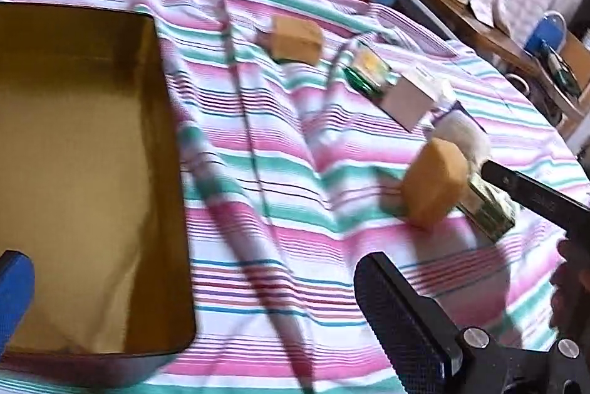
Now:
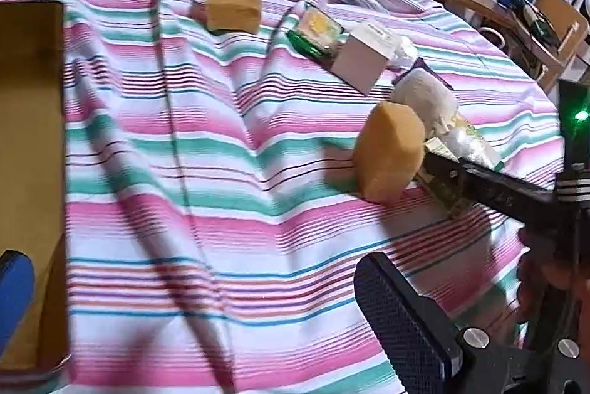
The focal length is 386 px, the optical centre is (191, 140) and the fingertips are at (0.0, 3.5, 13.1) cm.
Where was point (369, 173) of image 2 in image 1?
[417, 201]
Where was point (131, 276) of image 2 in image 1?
[220, 276]
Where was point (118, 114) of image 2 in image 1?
[203, 128]
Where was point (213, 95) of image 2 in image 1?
[284, 119]
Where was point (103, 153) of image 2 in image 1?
[191, 162]
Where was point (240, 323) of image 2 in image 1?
[316, 322]
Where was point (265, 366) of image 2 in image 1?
[336, 360]
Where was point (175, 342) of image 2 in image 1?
[260, 337]
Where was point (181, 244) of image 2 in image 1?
[269, 249]
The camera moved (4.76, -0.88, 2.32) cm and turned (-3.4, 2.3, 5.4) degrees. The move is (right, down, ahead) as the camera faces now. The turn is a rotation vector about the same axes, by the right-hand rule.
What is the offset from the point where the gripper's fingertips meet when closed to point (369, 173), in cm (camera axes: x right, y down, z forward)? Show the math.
Same point in image 1: (417, 201)
Lens distortion: too large to triangulate
Depth ~ 26.0 cm
Right of the camera ~ 13.0 cm
Down from the camera ~ 2.4 cm
From the fingertips = (right, down, depth) - fingertips = (13.0, 2.4, 26.0) - (0.0, 3.5, 13.1) = (13.0, -1.1, 12.9) cm
Between the fingers? no
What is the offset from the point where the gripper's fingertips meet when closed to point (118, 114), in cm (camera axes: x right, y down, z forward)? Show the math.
Same point in image 1: (203, 128)
Lens distortion: small
Corrected for the turn = (203, 128) rotated by (3.4, -2.3, -5.4) degrees = (185, 105)
Disparity in x = 185 - 118 = 67 px
Pixels from centre = 185 - 191 = -6 px
Depth = (focal length * move right - pixels from centre * move ahead) / disparity = (386 * 4.76 - (-6) * 2.32) / 67 = (1837.36 - (-13.92)) / 67 = 1851.28 / 67 = 27.6 cm
Right of the camera = (x - centre x) * depth / focal length = (118 - 191) * 27.6 / 386 = -5.2 cm
Down from the camera = (y - centre y) * depth / focal length = (114 - 140) * 27.6 / 386 = -1.9 cm
From the fingertips = (right, down, depth) - fingertips = (-5.2, -1.9, 27.6) - (0.0, 3.5, 13.1) = (-5.2, -5.4, 14.5) cm
Between the fingers? no
